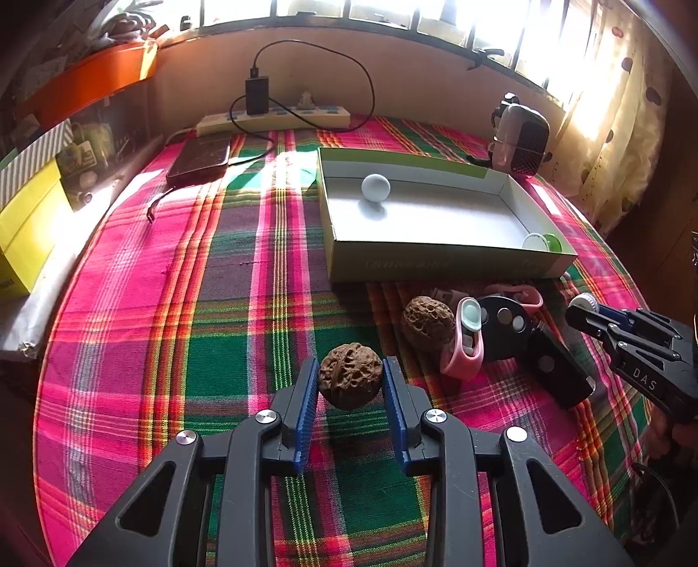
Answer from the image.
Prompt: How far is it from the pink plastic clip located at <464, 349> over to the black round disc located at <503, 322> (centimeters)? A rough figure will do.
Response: The straight-line distance between the pink plastic clip located at <464, 349> and the black round disc located at <503, 322> is 4 cm.

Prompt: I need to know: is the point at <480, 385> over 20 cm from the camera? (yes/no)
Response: no

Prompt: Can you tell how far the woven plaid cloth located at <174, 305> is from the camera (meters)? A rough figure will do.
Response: From where the picture was taken, the woven plaid cloth located at <174, 305> is about 0.15 m away.

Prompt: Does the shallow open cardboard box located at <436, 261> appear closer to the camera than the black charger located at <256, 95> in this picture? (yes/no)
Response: yes

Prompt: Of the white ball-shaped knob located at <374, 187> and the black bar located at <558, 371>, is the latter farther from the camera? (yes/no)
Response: no

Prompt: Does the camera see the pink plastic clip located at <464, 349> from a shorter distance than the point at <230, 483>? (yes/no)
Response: no

